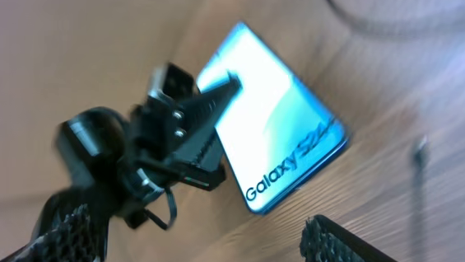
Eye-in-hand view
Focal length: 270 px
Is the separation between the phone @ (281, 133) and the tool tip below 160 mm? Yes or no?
Yes.
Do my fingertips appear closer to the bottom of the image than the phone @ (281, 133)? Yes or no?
Yes.
